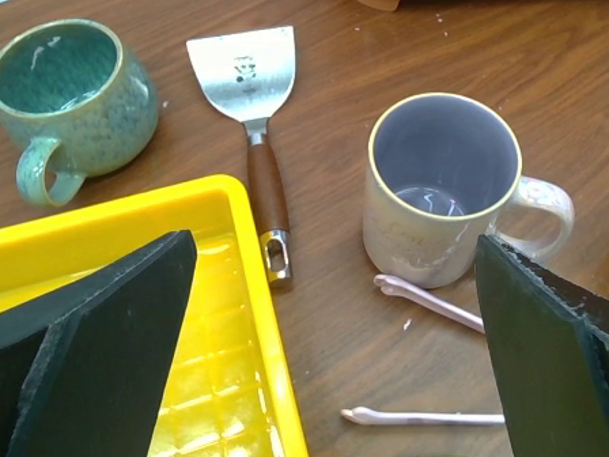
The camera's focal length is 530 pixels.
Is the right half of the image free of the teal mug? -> Yes
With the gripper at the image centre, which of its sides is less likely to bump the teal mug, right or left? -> Right
